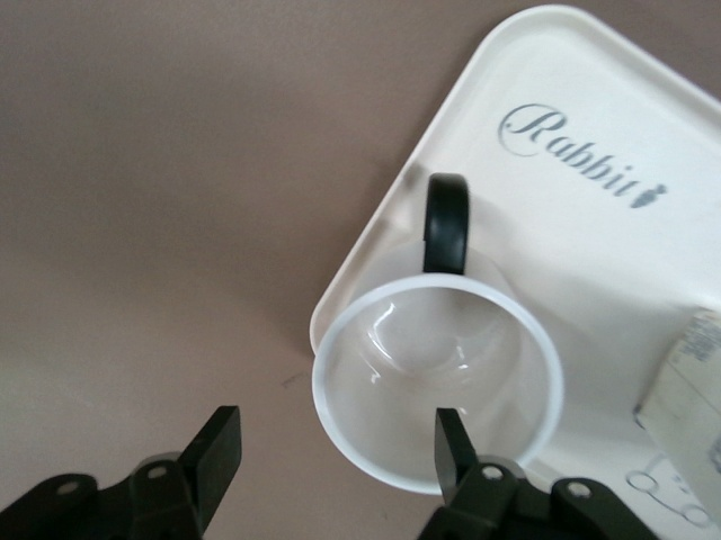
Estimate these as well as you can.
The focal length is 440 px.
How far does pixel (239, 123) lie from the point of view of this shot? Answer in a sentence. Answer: Along the camera's viewing axis, pixel (239, 123) is 233 mm out.
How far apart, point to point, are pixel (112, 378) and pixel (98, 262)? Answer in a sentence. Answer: Measured in 3D, the distance from pixel (112, 378) to pixel (98, 262) is 83 mm.
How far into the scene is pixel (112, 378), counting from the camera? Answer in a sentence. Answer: Pixel (112, 378) lies at roughly 295 mm from the camera.
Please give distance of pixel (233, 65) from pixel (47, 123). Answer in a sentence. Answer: A string stretched from pixel (233, 65) to pixel (47, 123) would measure 117 mm.
